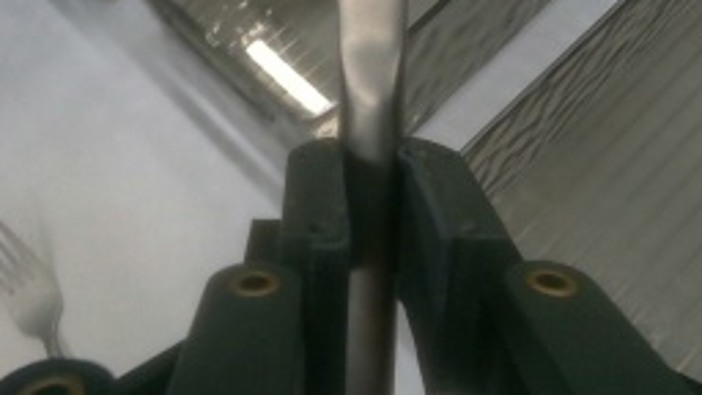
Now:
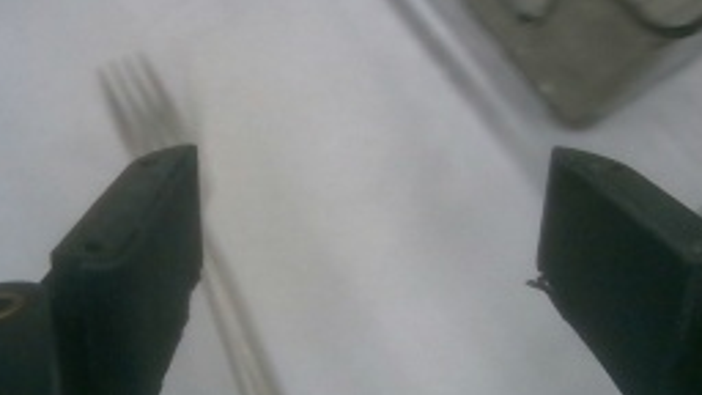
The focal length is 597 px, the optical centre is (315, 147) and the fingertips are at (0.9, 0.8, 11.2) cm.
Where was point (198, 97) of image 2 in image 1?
[49, 232]
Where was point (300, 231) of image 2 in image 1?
[135, 326]
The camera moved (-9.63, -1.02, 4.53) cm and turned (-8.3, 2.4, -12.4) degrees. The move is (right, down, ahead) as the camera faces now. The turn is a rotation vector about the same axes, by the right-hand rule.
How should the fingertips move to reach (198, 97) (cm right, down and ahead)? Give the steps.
Same point in image 1: (49, 232)
Lens distortion: small
Corrected for the turn = (49, 232) rotated by (8.3, -2.4, 12.4) degrees = (17, 84)
Shift in x = 17 - 198 = -181 px
Pixels from centre = 17 - 315 = -298 px
Depth = (focal length * move right - pixels from centre * move ahead) / shift = (597 * (-9.63) - (-298) * 4.53) / (-181) = (-5749.11 - (-1349.94)) / (-181) = -4399.17 / (-181) = 24.3 cm
Right of the camera = (x - centre x) * depth / focal length = (198 - 315) * 24.3 / 597 = -4.8 cm
Down from the camera = (y - centre y) * depth / focal length = (97 - 147) * 24.3 / 597 = -2.0 cm
Offset = (right, down, depth) - fingertips = (-4.8, -2.0, 24.3) - (0.9, 0.8, 11.2) = (-5.7, -2.8, 13.1) cm
Would closing now pinch that exact spot? no
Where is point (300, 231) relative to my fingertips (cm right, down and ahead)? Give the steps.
Same point in image 1: (135, 326)
Lens distortion: small
Corrected for the turn = (135, 326) rotated by (8.3, -2.4, 12.4) degrees = (88, 193)
Shift in x = 88 - 300 = -212 px
Pixels from centre = 88 - 315 = -227 px
Depth = (focal length * move right - pixels from centre * move ahead) / shift = (597 * (-9.63) - (-227) * 4.53) / (-212) = (-5749.11 - (-1028.31)) / (-212) = -4720.8 / (-212) = 22.3 cm
Right of the camera = (x - centre x) * depth / focal length = (300 - 315) * 22.3 / 597 = -0.6 cm
Down from the camera = (y - centre y) * depth / focal length = (231 - 147) * 22.3 / 597 = 3.1 cm
Offset = (right, down, depth) - fingertips = (-0.6, 3.1, 22.3) - (0.9, 0.8, 11.2) = (-1.5, 2.3, 11.1) cm
Would closing now pinch that exact spot? no
